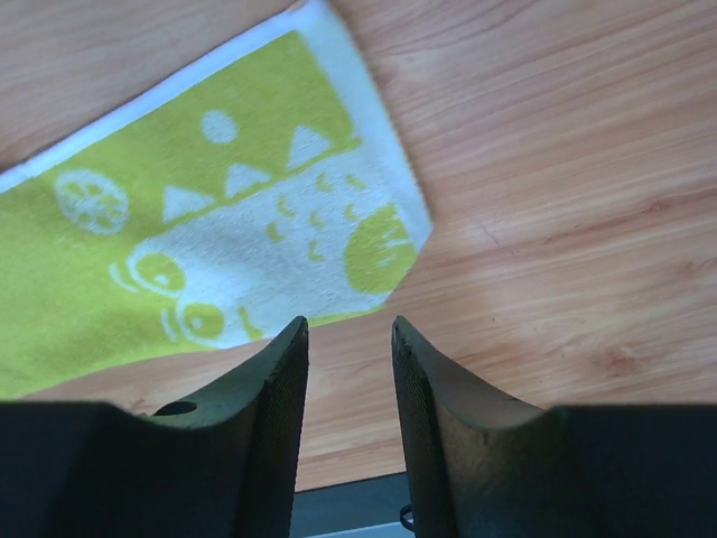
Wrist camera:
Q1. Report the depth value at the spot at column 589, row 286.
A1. 258 mm

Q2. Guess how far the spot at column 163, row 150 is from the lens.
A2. 187 mm

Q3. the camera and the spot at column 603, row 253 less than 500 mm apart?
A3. Yes

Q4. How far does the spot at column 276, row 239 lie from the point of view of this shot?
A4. 220 mm

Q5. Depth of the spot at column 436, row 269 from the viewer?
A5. 243 mm

